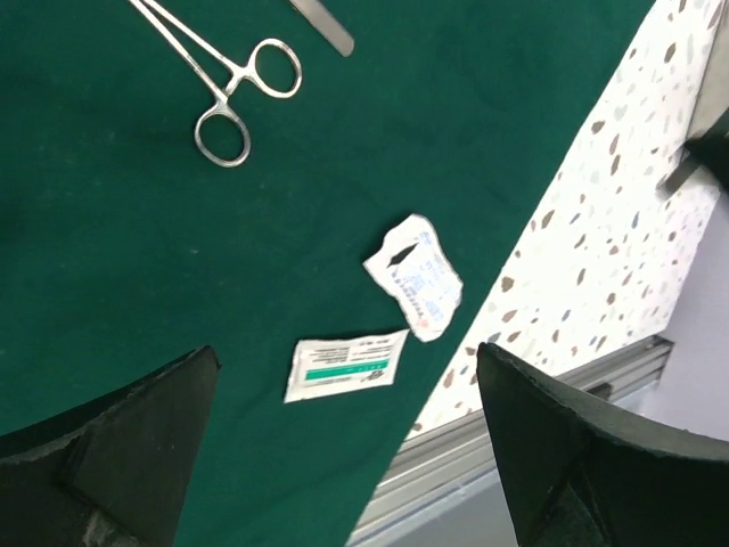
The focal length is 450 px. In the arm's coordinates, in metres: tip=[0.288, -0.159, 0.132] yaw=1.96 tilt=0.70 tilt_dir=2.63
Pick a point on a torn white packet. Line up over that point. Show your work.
Torn white packet: at (411, 267)
Where the gripper would land: (233, 246)
Offset right in the picture ≈ 0.114 m
Offset up in the picture ≈ -0.035 m
Picture right, in the arm's axes = (cos(yaw), sin(yaw)) = (cos(1.96), sin(1.96)) = (-0.379, 0.925)
Picture up, in the arm's axes = (-sin(yaw), cos(yaw)) = (-0.925, -0.379)
Move = offset right × picture right + offset up × picture up = 0.114 × (-0.379, 0.925) + (-0.035) × (-0.925, -0.379) = (-0.011, 0.119) m
Target = tip + move = (0.288, -0.159) + (-0.011, 0.119) = (0.277, -0.040) m
Distance to move = √((-0.011)² + 0.119²) = 0.120 m
Lined up already (within 0.02 m)? 0.120 ≥ 0.02, so no
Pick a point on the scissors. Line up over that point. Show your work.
Scissors: at (271, 91)
Where the gripper would land: (233, 246)
Offset right in the picture ≈ 0.027 m
Offset up in the picture ≈ 0.076 m
Picture right, in the arm's axes = (cos(yaw), sin(yaw)) = (cos(1.96), sin(1.96)) = (-0.379, 0.925)
Picture up, in the arm's axes = (-sin(yaw), cos(yaw)) = (-0.925, -0.379)
Move = offset right × picture right + offset up × picture up = 0.027 × (-0.379, 0.925) + 0.076 × (-0.925, -0.379) = (-0.081, -0.004) m
Target = tip + move = (0.288, -0.159) + (-0.081, -0.004) = (0.207, -0.163) m
Distance to move = √((-0.081)² + (-0.004)²) = 0.081 m
Lined up already (within 0.02 m)? 0.081 ≥ 0.02, so no
